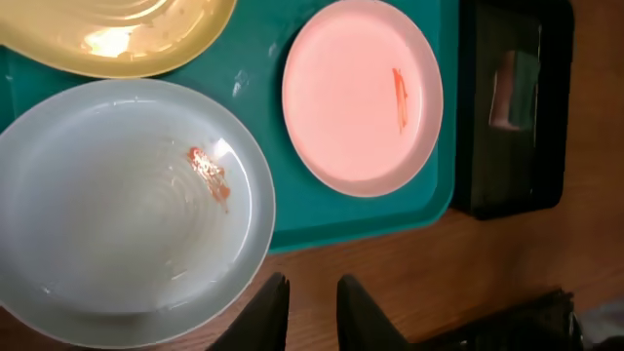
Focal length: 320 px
gripper to the white plate at pixel (133, 254): go left or go right? left
How far forward, along the gripper's axis, is the white plate at pixel (133, 254) from the tips of the jaws (cm)? 11.3
